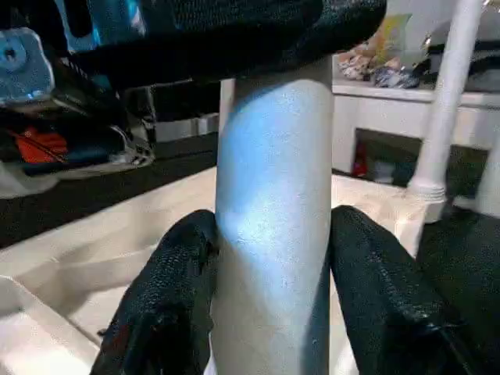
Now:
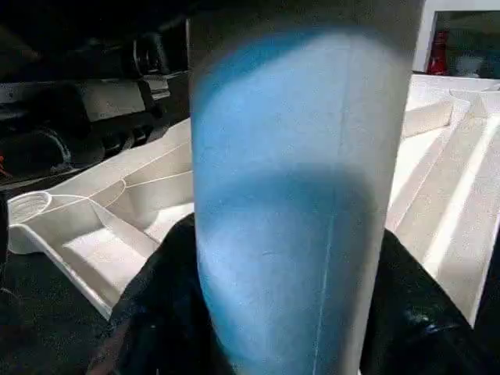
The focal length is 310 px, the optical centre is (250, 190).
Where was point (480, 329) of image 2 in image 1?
out of view
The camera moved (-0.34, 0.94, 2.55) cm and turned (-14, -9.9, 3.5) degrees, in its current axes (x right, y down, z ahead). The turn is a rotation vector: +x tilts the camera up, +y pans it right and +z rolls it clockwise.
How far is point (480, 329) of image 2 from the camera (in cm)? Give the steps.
Match in image 1: out of view, so can't triangulate
Depth ≈ 19.6 cm
